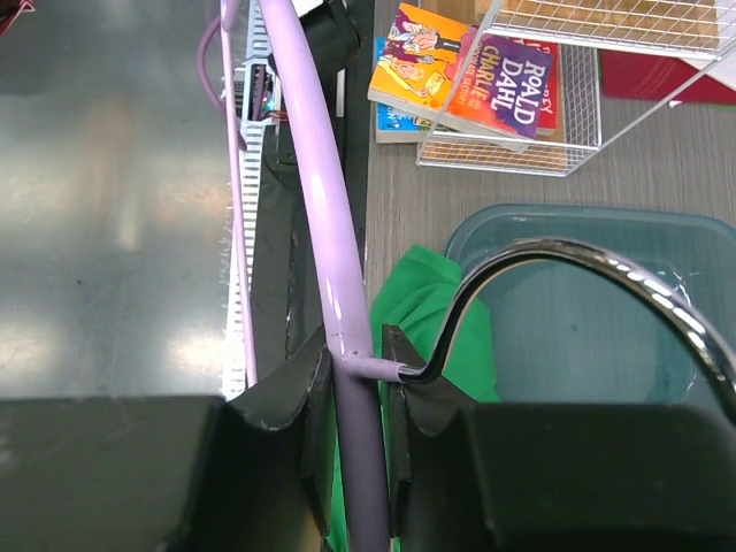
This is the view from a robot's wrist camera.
Prompt: Looking at this photo, what's the depth of the spot at x=197, y=257?
A) 9.8 inches
B) 20.6 inches
Response: B

Prompt: Tell me if the spot at x=314, y=361 is nearer to the camera than 2 inches.
A) Yes
B) No
Response: B

Prompt: I want to know how far the spot at x=101, y=244 is from the camera.
A) 9.8 inches
B) 42.3 inches
C) 20.3 inches
Response: C

Prompt: From where this photo was taken, how far away is the spot at x=516, y=153?
A) 46.5 inches
B) 21.2 inches
Response: B

Prompt: Tell me the distance from the viewpoint to the spot at x=416, y=23.
A) 20.8 inches
B) 13.0 inches
Response: A

Prompt: Compute the depth of the spot at x=654, y=230 in camera coordinates.
A) 20.1 inches
B) 6.5 inches
C) 13.8 inches
D) 9.4 inches
Response: A

Prompt: How far is the spot at x=416, y=23 to the spot at x=101, y=244?
A) 6.6 inches
B) 17.7 inches
C) 10.8 inches
D) 28.9 inches
Response: B

